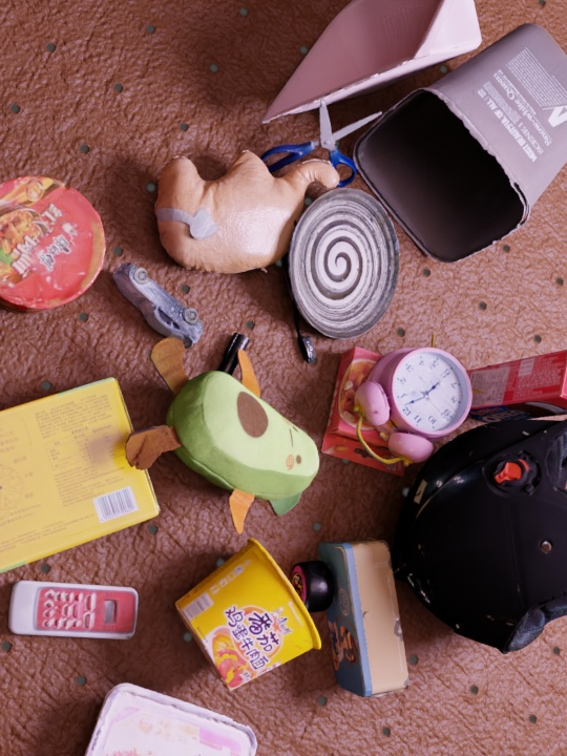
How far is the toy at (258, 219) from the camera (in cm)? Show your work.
Opposite edges: (158, 179), (340, 179)
Actual span ~ 21.0 cm
Apparent span = 340 - 158 = 182 px
Focal length ~ 960 px
Distance = focal length * actual span / apparent span = 960 * 21.0 / 182 = 110.8 cm
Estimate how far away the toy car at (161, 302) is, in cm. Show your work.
Opposite edges: (114, 271), (199, 339)
Actual span ~ 12.3 cm
Apparent span = sqrt((199 - 114)**2 + (339 - 271)**2) = 109 px
Distance = focal length * actual span / apparent span = 960 * 12.3 / 109 = 108.3 cm
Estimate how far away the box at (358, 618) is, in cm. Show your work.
Opposite edges: (354, 541), (377, 695)
Actual span ~ 17.6 cm
Apparent span = sqrt((377 - 354)**2 + (695 - 541)**2) = 156 px
Distance = focal length * actual span / apparent span = 960 * 17.6 / 156 = 108.3 cm
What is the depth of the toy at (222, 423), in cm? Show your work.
Opposite edges: (150, 358), (319, 463)
Actual span ~ 21.7 cm
Apparent span = sqrt((319 - 150)**2 + (463 - 358)**2) = 199 px
Distance = focal length * actual span / apparent span = 960 * 21.7 / 199 = 104.7 cm
